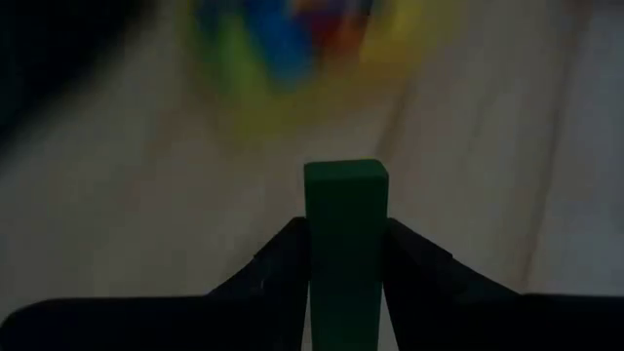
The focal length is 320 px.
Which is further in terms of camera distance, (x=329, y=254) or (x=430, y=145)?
(x=430, y=145)

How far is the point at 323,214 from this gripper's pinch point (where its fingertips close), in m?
0.023

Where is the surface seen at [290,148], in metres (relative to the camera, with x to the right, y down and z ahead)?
(-0.017, -0.019, 0.213)

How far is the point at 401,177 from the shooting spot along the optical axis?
22.0cm

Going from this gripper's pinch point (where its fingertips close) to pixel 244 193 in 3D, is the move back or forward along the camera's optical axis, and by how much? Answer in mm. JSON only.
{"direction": "forward", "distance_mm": 89}

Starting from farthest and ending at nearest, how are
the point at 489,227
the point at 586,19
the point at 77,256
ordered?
the point at 586,19 → the point at 489,227 → the point at 77,256

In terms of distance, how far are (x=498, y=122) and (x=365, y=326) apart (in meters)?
0.218

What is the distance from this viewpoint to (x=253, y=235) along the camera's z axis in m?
0.191

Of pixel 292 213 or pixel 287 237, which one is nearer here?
pixel 287 237

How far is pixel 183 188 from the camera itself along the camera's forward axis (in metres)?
0.192

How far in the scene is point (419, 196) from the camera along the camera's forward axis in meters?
0.218

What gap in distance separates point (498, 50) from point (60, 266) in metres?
0.356

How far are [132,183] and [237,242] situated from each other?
0.237 ft

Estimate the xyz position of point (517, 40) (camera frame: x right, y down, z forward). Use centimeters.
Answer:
(18.4, -12.4, 28.5)

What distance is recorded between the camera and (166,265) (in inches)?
6.98

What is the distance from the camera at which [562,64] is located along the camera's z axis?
0.285 meters

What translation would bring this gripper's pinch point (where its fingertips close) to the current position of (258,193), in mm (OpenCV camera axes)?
(-46, -8, 90)

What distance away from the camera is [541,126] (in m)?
0.258

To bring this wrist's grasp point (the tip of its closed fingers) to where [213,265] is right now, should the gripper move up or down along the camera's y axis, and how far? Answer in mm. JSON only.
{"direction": "down", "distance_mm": 33}

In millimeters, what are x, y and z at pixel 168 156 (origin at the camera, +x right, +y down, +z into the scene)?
(-92, -13, 197)

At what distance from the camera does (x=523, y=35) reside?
0.288 metres

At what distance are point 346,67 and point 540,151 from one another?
0.168 metres

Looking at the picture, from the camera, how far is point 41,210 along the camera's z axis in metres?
0.175

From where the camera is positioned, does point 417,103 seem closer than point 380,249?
No

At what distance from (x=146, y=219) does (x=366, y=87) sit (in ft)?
0.573

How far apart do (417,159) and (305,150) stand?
0.081 m

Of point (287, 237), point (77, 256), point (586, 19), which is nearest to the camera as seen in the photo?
point (287, 237)
